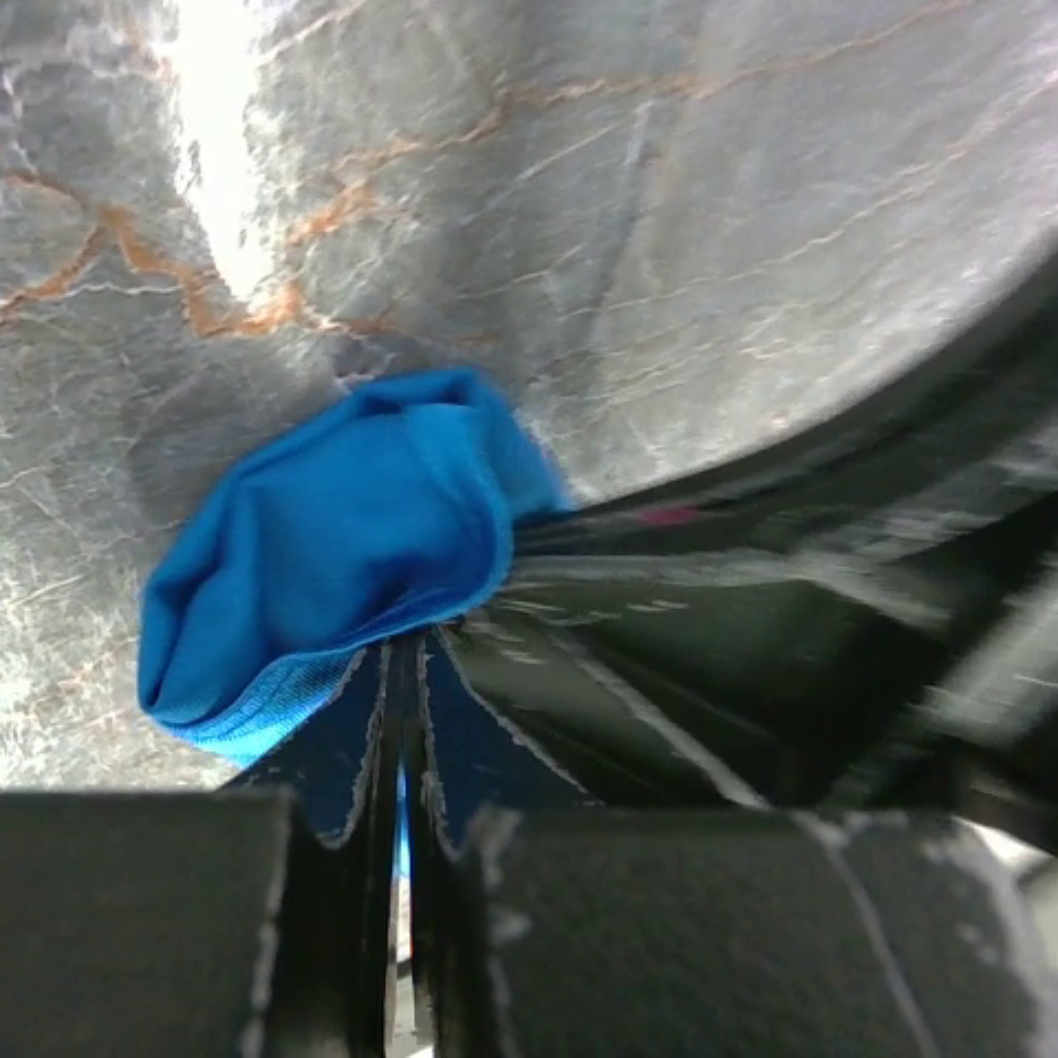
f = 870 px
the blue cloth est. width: 3.6 centimeters
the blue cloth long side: 7.3 centimeters
